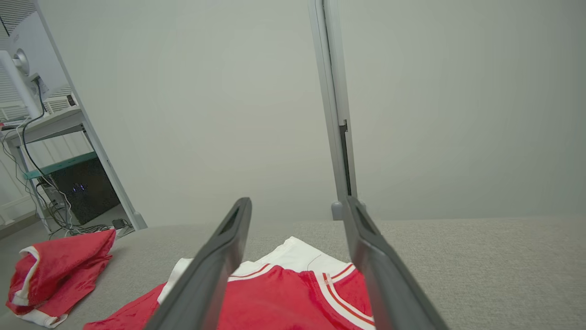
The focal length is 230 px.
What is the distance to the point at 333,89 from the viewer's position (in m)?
0.618

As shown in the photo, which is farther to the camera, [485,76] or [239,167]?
[239,167]

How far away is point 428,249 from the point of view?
301 mm

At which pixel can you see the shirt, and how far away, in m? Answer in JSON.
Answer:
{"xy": [284, 298], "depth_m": 0.235}

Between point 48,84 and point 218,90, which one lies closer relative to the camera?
point 218,90

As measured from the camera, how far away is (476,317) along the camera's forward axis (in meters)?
0.200

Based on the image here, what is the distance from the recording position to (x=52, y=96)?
1107mm

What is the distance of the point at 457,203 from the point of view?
0.615m

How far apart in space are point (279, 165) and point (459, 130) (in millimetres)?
503

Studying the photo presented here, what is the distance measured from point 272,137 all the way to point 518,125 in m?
0.632

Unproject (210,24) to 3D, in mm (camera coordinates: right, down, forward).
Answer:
(-232, -402, 636)

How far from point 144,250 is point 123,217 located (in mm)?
1350

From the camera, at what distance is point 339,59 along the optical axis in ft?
1.911

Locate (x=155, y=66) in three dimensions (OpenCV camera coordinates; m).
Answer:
(-0.446, -0.323, 0.728)

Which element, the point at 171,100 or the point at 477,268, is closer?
the point at 477,268

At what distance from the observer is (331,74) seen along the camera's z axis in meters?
0.607

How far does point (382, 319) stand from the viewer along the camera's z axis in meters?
0.063

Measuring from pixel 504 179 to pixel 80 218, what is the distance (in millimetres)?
2181
